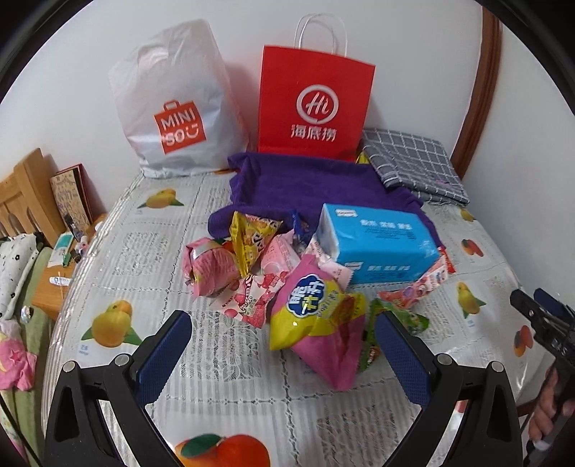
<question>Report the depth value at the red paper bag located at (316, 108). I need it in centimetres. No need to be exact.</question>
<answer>The camera sees the red paper bag located at (316, 108) at a depth of 37 cm.</answer>
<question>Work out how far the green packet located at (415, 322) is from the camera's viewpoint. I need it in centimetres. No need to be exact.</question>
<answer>From where the picture was taken, the green packet located at (415, 322) is about 19 cm away.</answer>
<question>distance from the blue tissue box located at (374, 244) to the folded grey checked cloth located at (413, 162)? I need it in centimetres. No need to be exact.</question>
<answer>The distance from the blue tissue box located at (374, 244) to the folded grey checked cloth located at (413, 162) is 42 cm.</answer>
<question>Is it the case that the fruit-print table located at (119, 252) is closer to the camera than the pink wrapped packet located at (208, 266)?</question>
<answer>no</answer>
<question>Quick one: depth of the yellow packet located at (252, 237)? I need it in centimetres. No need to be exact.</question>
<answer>The camera is separated from the yellow packet located at (252, 237) by 24 cm.</answer>
